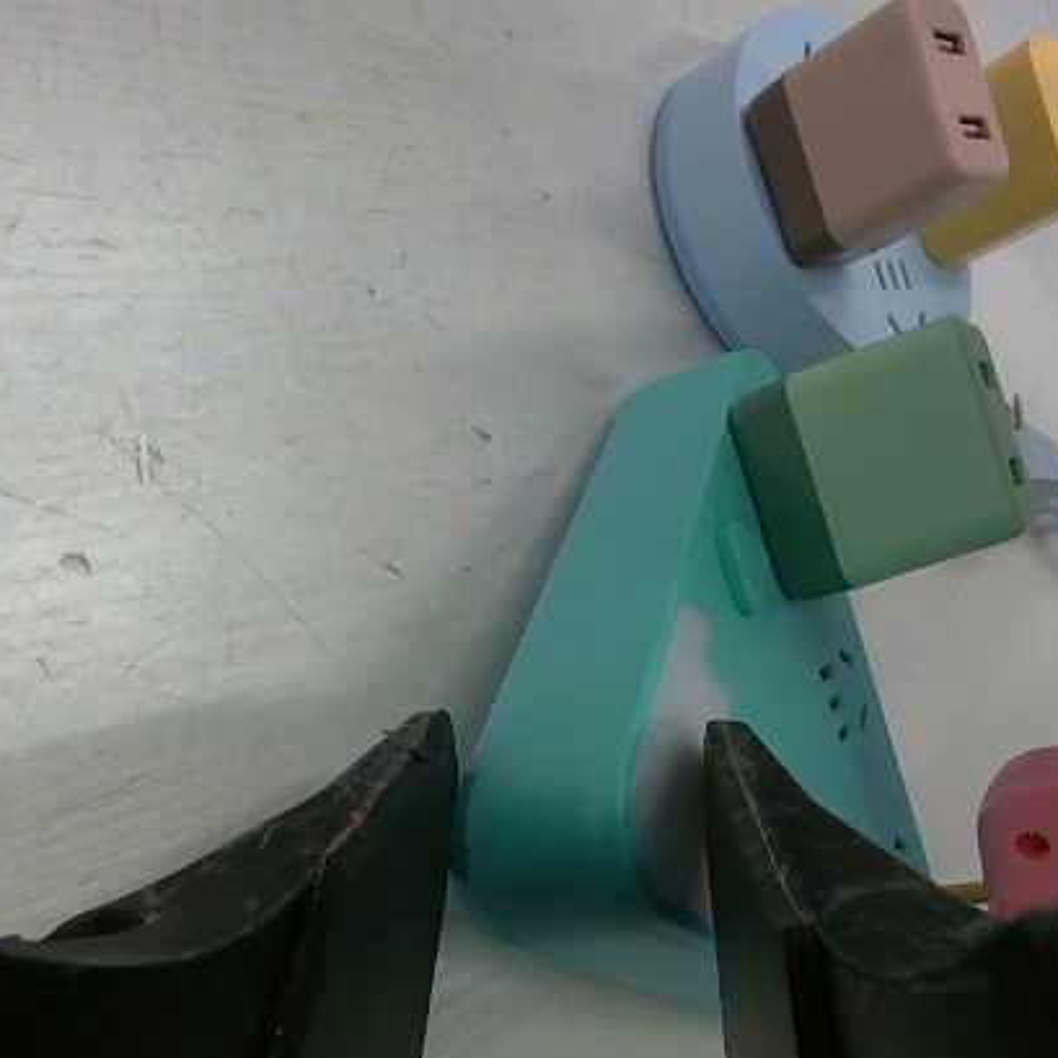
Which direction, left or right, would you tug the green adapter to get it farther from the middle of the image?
right

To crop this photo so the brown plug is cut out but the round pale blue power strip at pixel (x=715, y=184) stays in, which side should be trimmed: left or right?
right

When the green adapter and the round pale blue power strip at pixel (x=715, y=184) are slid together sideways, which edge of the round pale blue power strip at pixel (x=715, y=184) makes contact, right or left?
right

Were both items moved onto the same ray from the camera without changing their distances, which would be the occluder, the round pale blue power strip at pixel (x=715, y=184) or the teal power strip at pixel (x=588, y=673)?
the teal power strip

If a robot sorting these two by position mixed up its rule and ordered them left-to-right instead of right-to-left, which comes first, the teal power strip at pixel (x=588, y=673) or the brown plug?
the teal power strip

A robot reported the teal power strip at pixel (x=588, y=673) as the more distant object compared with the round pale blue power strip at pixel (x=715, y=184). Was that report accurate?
no

